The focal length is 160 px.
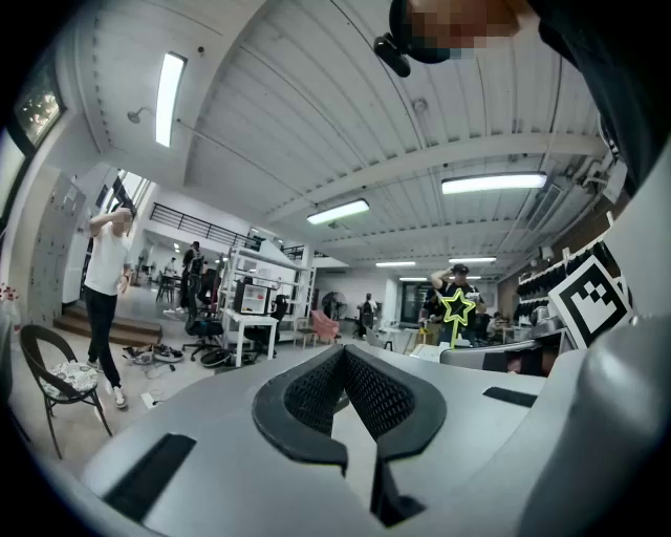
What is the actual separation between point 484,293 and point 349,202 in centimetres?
637.1

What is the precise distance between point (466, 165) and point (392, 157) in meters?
0.910

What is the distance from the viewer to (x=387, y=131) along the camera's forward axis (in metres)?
1.263

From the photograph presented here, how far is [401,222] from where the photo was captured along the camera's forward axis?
9.873ft

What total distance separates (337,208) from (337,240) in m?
2.174

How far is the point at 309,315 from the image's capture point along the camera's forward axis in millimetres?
4123

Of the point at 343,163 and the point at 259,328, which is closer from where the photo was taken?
the point at 343,163

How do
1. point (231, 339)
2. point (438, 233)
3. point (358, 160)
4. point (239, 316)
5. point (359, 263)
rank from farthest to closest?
point (359, 263)
point (438, 233)
point (231, 339)
point (239, 316)
point (358, 160)

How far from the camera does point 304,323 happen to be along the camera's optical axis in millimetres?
3701

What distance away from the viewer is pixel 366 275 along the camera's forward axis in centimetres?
568.6

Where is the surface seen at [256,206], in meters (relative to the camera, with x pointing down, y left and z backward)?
(-1.281, 1.721, -2.968)

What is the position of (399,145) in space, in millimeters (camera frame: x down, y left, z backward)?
(-1315, -656, -1394)

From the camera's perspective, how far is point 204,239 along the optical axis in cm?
613.5

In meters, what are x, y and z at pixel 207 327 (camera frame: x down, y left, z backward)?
(0.841, 1.832, -1.751)

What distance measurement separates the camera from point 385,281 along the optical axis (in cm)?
531.2

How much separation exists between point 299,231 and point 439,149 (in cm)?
350.0

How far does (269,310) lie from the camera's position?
7.877 ft

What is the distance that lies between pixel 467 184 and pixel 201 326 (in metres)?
3.698

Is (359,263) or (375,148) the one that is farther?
(359,263)

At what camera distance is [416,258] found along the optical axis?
474.8 cm

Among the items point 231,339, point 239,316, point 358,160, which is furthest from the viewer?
point 231,339

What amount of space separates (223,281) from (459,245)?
5.454m
